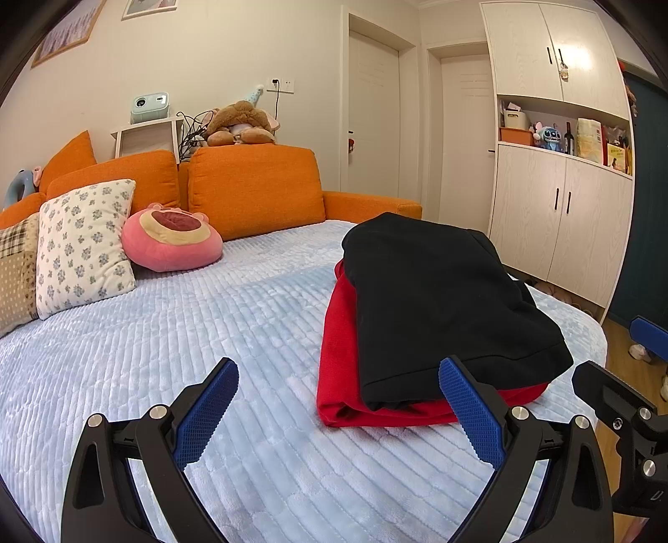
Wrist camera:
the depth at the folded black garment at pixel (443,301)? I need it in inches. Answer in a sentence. The z-distance from the camera to the folded black garment at pixel (443,301) is 10.2 inches.
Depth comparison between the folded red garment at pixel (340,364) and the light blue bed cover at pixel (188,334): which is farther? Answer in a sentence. Comparing how far the folded red garment at pixel (340,364) and the light blue bed cover at pixel (188,334) are from the camera, the farther is the light blue bed cover.
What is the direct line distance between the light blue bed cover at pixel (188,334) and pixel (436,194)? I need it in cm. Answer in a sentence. The straight-line distance between the light blue bed cover at pixel (188,334) and pixel (436,194) is 232.5 centimeters.
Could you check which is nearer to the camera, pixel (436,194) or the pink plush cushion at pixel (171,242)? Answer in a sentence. Between pixel (436,194) and the pink plush cushion at pixel (171,242), the one that comes first in depth is the pink plush cushion at pixel (171,242).
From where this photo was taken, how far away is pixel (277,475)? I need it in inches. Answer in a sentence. In this image, the depth of pixel (277,475) is roughly 7.0 inches.
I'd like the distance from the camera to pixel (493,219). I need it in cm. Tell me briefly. Looking through the camera, pixel (493,219) is about 139.9 centimeters away.
